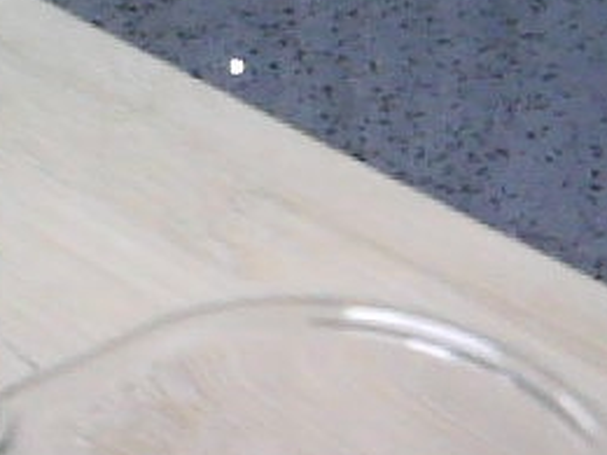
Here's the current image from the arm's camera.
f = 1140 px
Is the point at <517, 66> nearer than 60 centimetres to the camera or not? yep
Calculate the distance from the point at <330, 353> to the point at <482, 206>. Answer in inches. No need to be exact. They're about 2 inches apart.
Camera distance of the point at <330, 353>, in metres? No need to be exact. The depth is 0.20 metres.
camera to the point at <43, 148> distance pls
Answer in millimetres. 201 millimetres.
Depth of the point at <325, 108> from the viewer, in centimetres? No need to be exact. Estimated at 25 centimetres.
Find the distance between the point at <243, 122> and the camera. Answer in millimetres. Roughly 210 millimetres.
